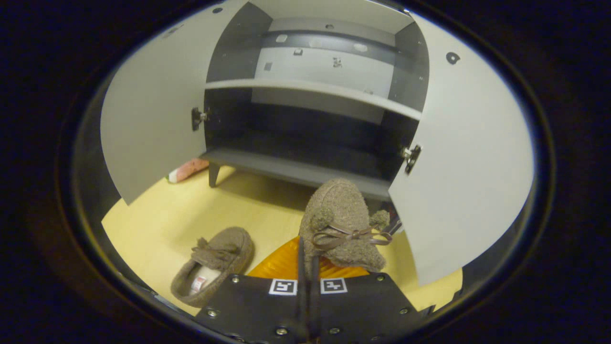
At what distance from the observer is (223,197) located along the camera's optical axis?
0.369 m

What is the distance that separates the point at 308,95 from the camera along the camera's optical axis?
18.21 inches

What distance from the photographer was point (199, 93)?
0.235 m

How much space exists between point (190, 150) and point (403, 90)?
0.578m

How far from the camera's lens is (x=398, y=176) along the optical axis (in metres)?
0.262

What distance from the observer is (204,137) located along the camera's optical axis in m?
0.306

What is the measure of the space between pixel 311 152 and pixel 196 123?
0.307 meters

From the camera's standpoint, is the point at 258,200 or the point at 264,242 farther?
the point at 258,200

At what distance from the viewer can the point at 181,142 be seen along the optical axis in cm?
23.7

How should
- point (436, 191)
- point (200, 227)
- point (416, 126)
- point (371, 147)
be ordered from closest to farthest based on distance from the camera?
point (436, 191) → point (416, 126) → point (200, 227) → point (371, 147)

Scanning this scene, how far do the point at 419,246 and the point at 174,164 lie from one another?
460mm

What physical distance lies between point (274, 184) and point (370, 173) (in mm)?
275

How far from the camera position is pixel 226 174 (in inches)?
17.87

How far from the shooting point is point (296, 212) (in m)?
0.371

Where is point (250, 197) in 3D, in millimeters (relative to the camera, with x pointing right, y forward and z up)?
(-149, 391, -69)

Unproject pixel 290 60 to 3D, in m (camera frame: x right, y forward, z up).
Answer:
(-0.053, 0.395, 0.461)

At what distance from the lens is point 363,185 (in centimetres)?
29.7

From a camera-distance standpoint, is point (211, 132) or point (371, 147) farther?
point (371, 147)

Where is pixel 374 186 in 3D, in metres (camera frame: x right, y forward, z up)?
(0.145, 0.300, -0.026)

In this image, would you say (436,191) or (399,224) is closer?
(436,191)

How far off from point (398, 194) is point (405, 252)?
0.201m

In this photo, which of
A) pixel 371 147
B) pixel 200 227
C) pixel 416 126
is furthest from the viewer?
pixel 371 147

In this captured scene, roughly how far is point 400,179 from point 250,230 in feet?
1.092
